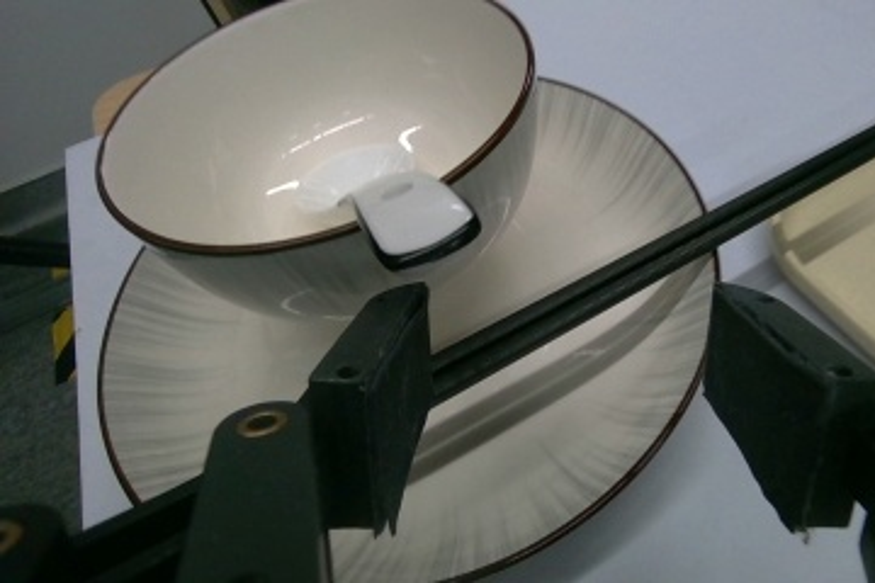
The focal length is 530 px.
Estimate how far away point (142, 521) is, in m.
0.06
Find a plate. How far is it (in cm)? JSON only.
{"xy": [535, 445], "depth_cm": 14.6}
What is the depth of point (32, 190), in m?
1.12
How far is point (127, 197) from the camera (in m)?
0.13
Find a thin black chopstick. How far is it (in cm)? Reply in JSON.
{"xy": [521, 334], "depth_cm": 12.8}
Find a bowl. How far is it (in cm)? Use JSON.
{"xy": [334, 83], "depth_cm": 17.9}
